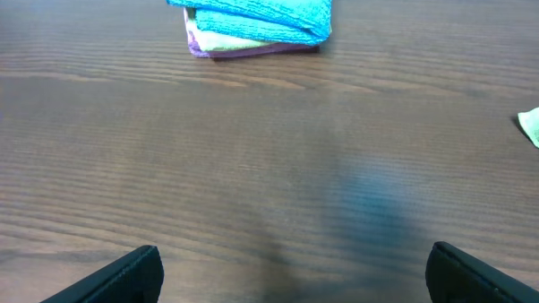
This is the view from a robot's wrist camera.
Q: fingers -> the fabric at (278, 17): lateral, vertical, depth? I need it in m. Positive means right and down and forward.
A: (-0.010, -0.069, +0.238)
